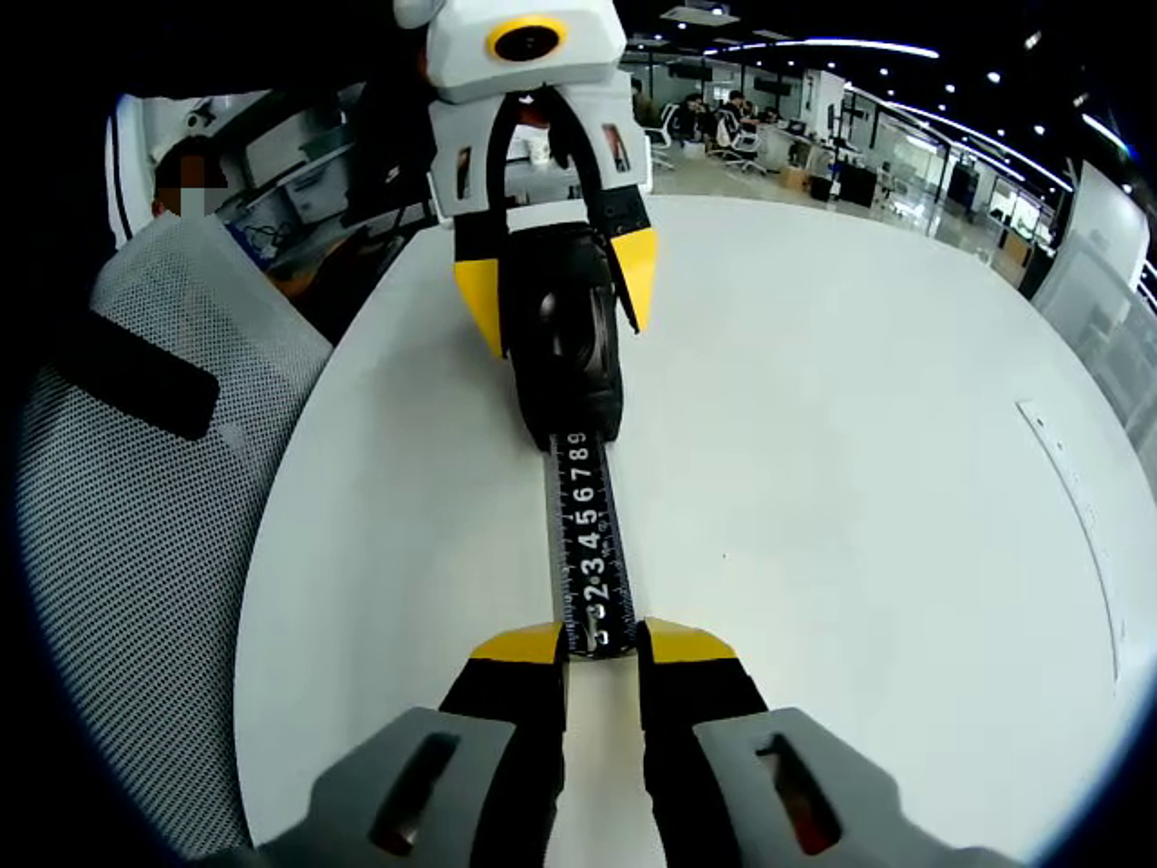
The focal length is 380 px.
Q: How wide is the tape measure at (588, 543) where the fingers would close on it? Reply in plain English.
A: In reality, the tape measure at (588, 543) is 0.9 inches wide.
